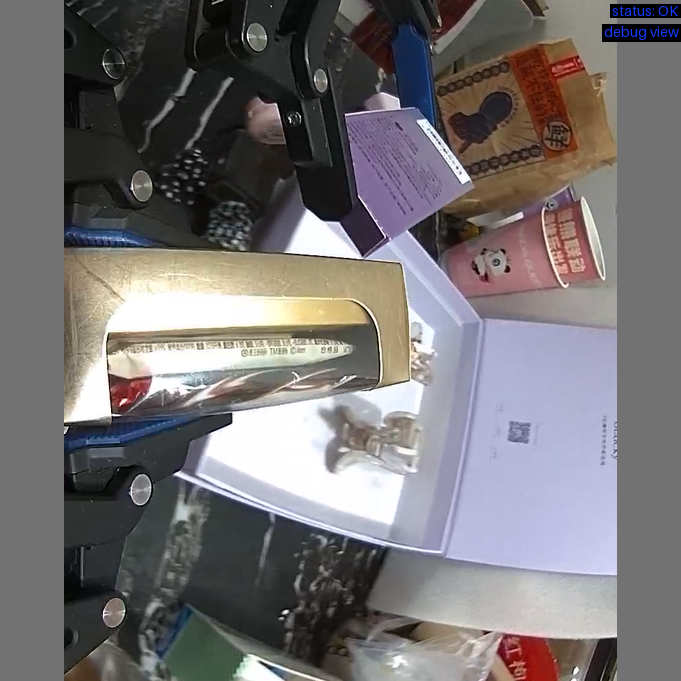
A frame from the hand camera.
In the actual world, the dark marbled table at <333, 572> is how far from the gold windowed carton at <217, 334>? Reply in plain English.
My estimate is 273 mm.
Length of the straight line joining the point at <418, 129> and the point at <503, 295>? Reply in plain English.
Around 306 mm.
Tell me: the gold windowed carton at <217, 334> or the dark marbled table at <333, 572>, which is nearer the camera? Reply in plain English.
Should be the gold windowed carton.
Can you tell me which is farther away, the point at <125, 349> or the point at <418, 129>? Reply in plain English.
The more distant is the point at <418, 129>.
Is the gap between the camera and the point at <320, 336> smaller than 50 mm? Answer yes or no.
No
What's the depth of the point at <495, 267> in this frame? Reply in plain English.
Approximately 418 mm.
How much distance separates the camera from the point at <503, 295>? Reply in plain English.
Roughly 441 mm from the viewpoint.
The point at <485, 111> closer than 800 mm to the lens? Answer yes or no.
Yes
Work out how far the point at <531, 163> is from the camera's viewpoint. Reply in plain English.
Close to 379 mm.
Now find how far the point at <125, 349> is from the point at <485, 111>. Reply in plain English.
About 465 mm apart.
